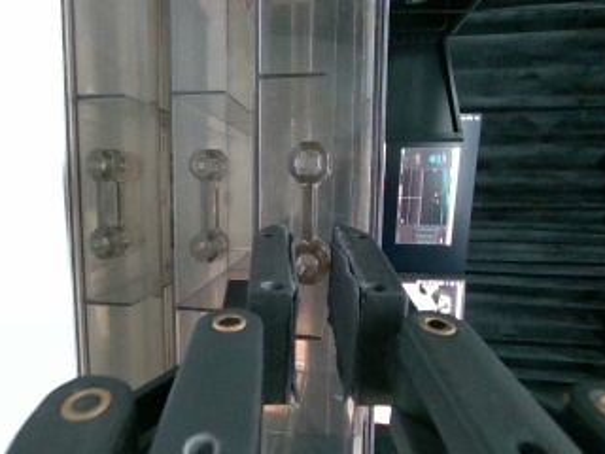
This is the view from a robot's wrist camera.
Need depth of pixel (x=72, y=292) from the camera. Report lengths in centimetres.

12.6 cm

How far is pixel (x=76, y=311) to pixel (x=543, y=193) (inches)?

80.3 in

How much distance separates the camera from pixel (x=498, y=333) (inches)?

75.4 in

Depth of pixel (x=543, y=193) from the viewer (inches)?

72.4 in

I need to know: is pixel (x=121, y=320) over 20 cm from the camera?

no

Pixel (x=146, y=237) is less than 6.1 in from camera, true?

yes

